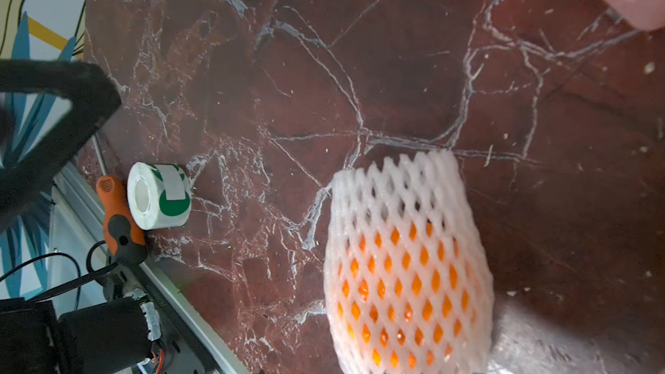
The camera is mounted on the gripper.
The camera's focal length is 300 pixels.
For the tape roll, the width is 6 cm.
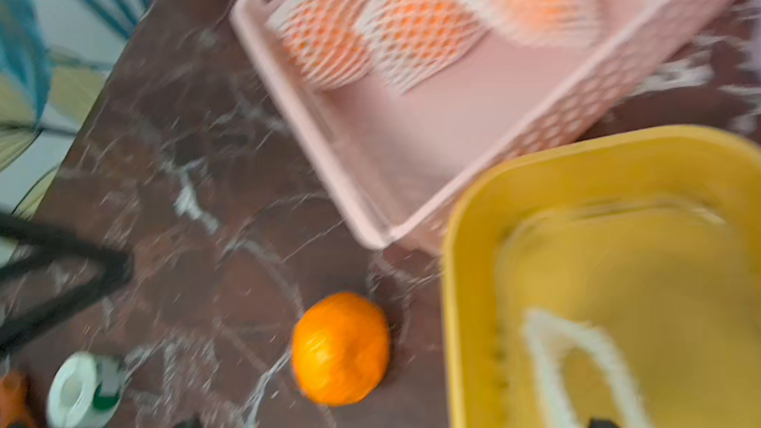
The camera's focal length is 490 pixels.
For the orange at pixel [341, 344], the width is 6 cm.
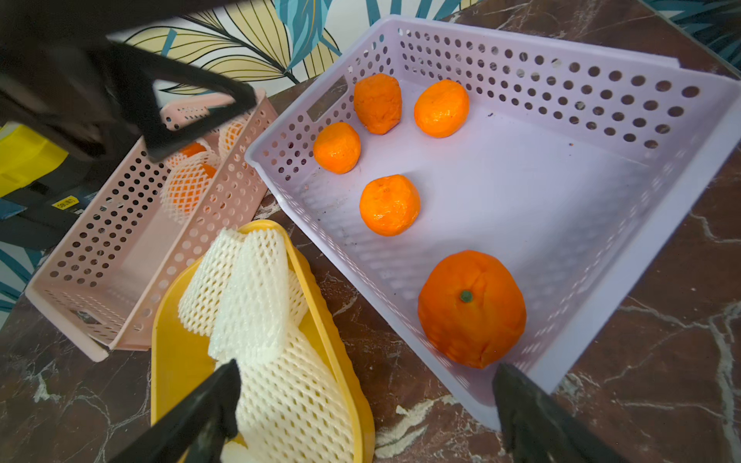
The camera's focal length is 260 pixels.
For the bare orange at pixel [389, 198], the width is 6 cm.
